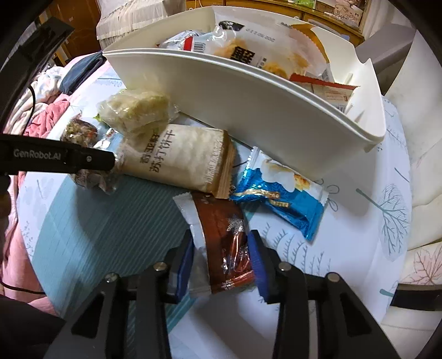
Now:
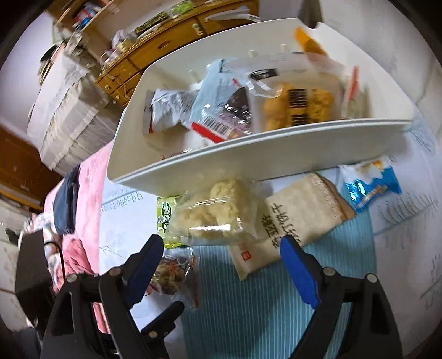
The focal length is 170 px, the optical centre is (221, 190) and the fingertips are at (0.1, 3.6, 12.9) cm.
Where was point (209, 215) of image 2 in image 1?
[121, 101]
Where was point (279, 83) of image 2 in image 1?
[234, 37]
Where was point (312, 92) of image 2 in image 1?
[260, 60]
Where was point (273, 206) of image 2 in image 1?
[168, 131]
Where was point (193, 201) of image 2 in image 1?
[129, 92]
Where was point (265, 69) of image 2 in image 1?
[233, 22]
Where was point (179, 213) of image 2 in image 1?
[115, 95]
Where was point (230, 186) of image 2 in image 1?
[154, 95]
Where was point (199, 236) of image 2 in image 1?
[106, 112]
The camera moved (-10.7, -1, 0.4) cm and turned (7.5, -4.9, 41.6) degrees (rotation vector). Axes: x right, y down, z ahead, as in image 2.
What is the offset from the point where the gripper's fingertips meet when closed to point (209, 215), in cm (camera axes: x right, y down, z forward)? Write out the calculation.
Match in image 1: (121, 101)
Lens distortion: too large to triangulate
Depth by eye: about 14.7 cm
Right of the camera: about -1.1 cm
Down from the camera: about 2.3 cm
From the fingertips = (right, down, depth) - fingertips = (-1.1, 2.3, 14.7) - (0.1, 3.6, 12.9) = (-1.2, -1.3, 1.8) cm
Would the fingertips close on that exact spot? no
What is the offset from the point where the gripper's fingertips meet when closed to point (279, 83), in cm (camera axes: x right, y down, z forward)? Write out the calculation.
Match in image 1: (234, 37)
Lens distortion: too large to triangulate
Depth by eye: about 11.5 cm
Right of the camera: about 4.8 cm
Down from the camera: about -8.9 cm
From the fingertips = (right, down, depth) - fingertips = (4.8, -8.9, 11.5) - (0.1, 3.6, 12.9) = (4.7, -12.5, -1.4) cm
Would the fingertips close on that exact spot? no
